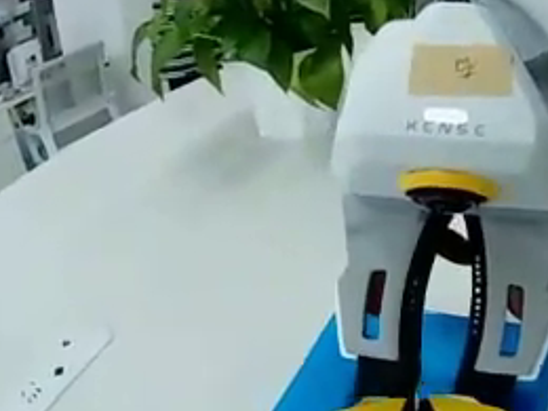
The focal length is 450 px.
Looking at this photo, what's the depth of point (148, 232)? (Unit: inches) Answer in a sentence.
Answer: The camera is 19.5 inches from point (148, 232).
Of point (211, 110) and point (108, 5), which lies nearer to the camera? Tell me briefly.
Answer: Going with point (211, 110).
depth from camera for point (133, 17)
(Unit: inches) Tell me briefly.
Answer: Approximately 109.7 inches.
